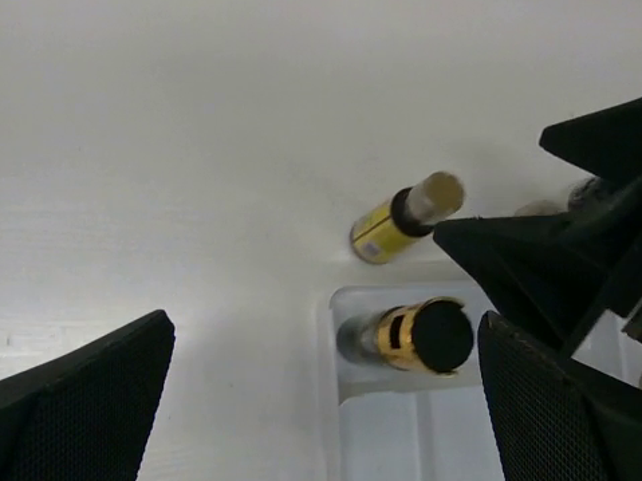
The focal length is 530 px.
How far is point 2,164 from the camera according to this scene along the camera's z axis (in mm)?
416

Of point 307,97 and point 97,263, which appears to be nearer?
point 97,263

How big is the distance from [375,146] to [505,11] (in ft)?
0.72

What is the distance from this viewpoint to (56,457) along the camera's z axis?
91 mm

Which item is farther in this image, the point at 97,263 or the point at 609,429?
the point at 97,263

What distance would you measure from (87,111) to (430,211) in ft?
0.97

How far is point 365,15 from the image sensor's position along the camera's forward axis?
51.0 cm

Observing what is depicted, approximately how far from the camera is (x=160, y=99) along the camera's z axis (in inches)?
17.80

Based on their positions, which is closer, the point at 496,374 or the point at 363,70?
the point at 496,374

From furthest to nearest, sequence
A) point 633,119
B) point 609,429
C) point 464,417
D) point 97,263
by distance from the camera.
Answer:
point 464,417, point 97,263, point 633,119, point 609,429

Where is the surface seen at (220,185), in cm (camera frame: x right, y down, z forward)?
(-8.4, -4.6, 44.8)

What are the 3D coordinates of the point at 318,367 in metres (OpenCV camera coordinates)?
(-0.002, 0.105, 0.433)

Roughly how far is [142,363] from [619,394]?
0.338 feet

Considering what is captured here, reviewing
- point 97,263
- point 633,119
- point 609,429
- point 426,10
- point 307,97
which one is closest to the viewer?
point 609,429

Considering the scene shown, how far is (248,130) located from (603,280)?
1.155ft

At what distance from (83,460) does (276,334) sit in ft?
1.10

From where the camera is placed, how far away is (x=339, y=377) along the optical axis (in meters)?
0.43

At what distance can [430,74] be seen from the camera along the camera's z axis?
51.2cm

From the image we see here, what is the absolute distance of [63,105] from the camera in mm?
435

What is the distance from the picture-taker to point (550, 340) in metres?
0.20

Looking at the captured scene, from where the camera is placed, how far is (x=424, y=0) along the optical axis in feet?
1.73

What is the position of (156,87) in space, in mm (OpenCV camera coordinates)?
(-139, -129, 453)

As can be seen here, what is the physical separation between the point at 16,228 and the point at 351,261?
0.27m
